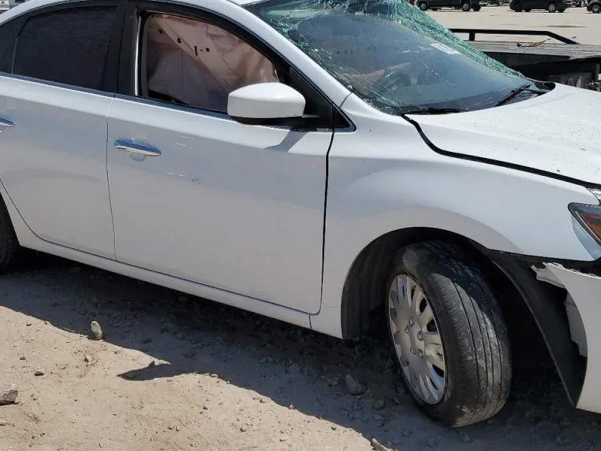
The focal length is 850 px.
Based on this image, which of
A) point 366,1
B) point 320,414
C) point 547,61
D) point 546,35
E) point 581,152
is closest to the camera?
point 581,152

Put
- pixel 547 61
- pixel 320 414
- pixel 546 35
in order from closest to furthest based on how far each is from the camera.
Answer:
pixel 320 414 < pixel 547 61 < pixel 546 35

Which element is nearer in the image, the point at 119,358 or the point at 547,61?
the point at 119,358

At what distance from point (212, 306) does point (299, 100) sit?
1646 millimetres

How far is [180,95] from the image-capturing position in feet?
13.5

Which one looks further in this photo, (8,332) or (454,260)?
(8,332)

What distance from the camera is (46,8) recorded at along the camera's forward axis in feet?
15.4

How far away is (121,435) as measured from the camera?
11.4 feet

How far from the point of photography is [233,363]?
400cm

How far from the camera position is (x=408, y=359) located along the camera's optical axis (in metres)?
3.40

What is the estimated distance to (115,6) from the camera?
4293mm

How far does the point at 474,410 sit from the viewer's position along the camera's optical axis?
10.3 feet

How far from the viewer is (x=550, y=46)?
25.6 feet

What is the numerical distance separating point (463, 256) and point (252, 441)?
1.10m

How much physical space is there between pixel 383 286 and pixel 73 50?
6.95ft

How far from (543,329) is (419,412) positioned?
0.76m

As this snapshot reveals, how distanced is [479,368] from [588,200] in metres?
0.72

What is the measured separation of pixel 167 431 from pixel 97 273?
2007 mm

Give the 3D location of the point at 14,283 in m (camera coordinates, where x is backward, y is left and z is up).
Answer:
(-5.14, 1.67, -0.34)

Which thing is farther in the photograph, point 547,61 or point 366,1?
point 547,61

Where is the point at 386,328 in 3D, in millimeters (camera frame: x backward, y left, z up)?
(-3885, -395, -472)

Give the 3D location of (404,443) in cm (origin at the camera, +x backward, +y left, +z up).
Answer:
(-329, -40, -84)

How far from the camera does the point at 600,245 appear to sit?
2.75m
